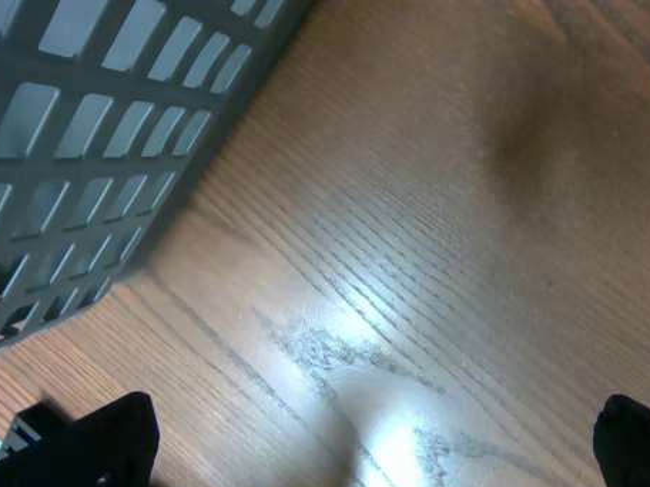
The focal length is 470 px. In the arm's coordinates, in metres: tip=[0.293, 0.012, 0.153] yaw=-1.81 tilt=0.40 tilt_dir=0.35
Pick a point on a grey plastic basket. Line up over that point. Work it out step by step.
Grey plastic basket: pixel (81, 94)
Spot straight below the gripper: (439, 281)
Gap right in the image: about -0.103 m
Gap up in the image: about 0.077 m
Image right, in the arm's axes = (cos(yaw), sin(yaw)) = (cos(-1.81), sin(-1.81)) = (-0.237, -0.972)
Image up, in the arm's axes = (-sin(yaw), cos(yaw)) = (0.972, -0.237)
Move = gap right * image right + gap up * image up = -0.103 * (-0.237, -0.972) + 0.077 * (0.972, -0.237) = (0.099, 0.082) m
Target = tip + move = (0.293, 0.012) + (0.099, 0.082) = (0.392, 0.094) m
Distance to move = sqrt(0.099^2 + 0.082^2) = 0.129 m
Lined up before moving (within 0.02 m)? 0.129 >= 0.02, so no
